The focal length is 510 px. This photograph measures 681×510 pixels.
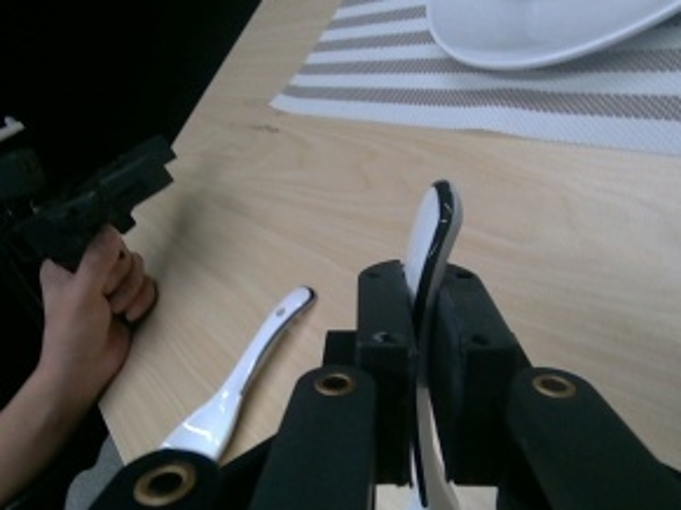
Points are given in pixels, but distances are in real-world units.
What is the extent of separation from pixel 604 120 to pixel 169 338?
1.047ft

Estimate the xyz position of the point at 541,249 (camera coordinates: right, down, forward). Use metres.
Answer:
(0.082, -0.002, 0.205)

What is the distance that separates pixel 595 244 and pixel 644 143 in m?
0.04

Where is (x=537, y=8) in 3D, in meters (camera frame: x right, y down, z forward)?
(0.103, -0.129, 0.263)

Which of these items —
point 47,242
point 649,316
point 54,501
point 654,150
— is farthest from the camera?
point 54,501

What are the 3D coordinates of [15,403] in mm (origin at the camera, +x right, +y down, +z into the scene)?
(-240, 110, 382)

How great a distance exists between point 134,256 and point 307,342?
214mm

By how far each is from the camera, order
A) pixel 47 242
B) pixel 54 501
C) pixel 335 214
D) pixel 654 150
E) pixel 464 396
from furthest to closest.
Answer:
1. pixel 54 501
2. pixel 47 242
3. pixel 335 214
4. pixel 654 150
5. pixel 464 396

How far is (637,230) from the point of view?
18.1cm

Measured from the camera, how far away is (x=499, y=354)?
0.07 m

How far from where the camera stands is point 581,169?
208mm

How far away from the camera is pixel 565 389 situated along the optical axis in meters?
0.07

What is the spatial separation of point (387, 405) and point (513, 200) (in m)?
0.17

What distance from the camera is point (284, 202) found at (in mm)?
359

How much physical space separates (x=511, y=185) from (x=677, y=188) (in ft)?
0.22

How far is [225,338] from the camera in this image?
0.33 meters

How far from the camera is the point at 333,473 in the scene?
5.4 cm

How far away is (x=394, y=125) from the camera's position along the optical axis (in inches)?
12.23

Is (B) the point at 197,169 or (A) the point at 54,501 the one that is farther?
(B) the point at 197,169

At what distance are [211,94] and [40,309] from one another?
11.31 inches

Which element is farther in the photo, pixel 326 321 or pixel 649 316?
pixel 326 321

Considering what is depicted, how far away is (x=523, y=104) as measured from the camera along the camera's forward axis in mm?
245

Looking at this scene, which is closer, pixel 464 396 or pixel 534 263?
pixel 464 396
